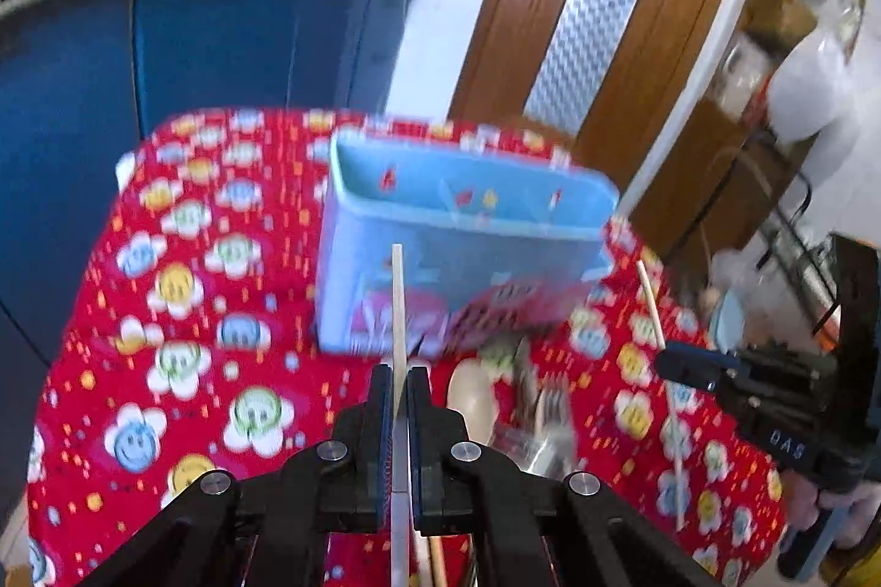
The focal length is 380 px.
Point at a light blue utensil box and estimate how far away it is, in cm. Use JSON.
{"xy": [498, 236], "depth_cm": 16.7}
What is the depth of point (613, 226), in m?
0.411
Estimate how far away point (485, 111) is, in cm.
146.2
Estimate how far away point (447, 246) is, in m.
0.168
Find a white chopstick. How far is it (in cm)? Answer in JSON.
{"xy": [678, 498], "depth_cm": 17.7}
